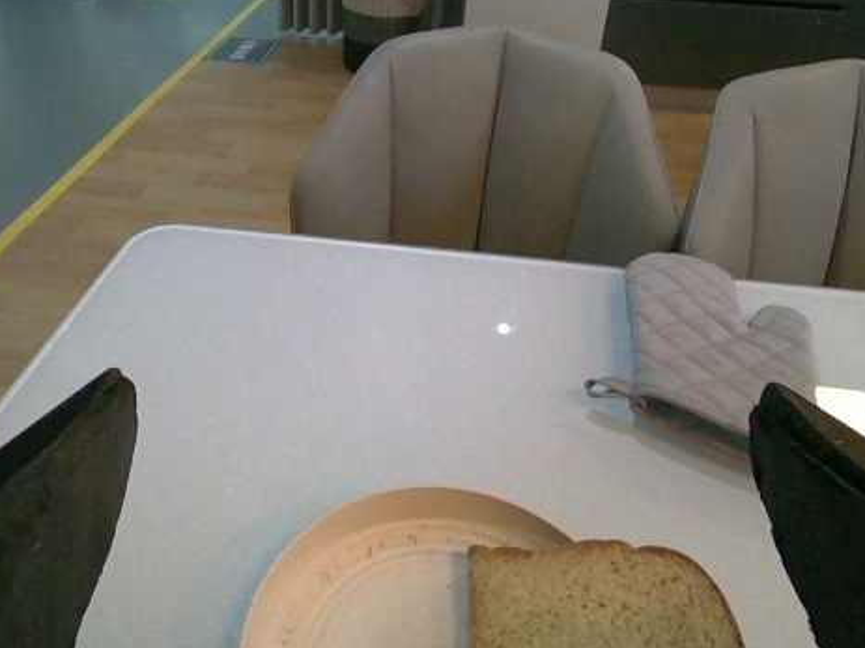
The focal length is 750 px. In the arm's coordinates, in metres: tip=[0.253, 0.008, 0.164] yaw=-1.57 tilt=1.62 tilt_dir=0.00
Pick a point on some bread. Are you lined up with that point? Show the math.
Bread: pixel (581, 611)
Spot straight below the gripper: below the image
Error right in the image ≈ 0.117 m
Error up in the image ≈ 0.187 m
Image right, in the arm's axes = (cos(yaw), sin(yaw)) = (cos(-1.57), sin(-1.57)) = (0.001, -1.000)
Image up, in the arm's axes = (-sin(yaw), cos(yaw)) = (1.000, 0.001)
Move = error right × image right + error up × image up = 0.117 × (0.001, -1.000) + 0.187 × (1.000, 0.001) = (0.187, -0.117) m
Goal = tip + move = (0.253, 0.008) + (0.187, -0.117) = (0.440, -0.109) m
Length of the move = √(0.187² + (-0.117)²) = 0.221 m
Lined up (within 0.02 m)? 0.221 ≥ 0.02, so no
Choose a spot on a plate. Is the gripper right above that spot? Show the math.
Plate: pixel (361, 602)
Spot straight below the gripper: below the image
Error right in the image ≈ -0.003 m
Error up in the image ≈ 0.220 m
Image right, in the arm's axes = (cos(yaw), sin(yaw)) = (cos(-1.57), sin(-1.57)) = (0.001, -1.000)
Image up, in the arm's axes = (-sin(yaw), cos(yaw)) = (1.000, 0.001)
Move = error right × image right + error up × image up = -0.003 × (0.001, -1.000) + 0.220 × (1.000, 0.001) = (0.220, 0.003) m
Goal = tip + move = (0.253, 0.008) + (0.220, 0.003) = (0.473, 0.011) m
Length of the move = √(0.220² + 0.003²) = 0.220 m
Lined up (within 0.02 m)? 0.220 ≥ 0.02, so no
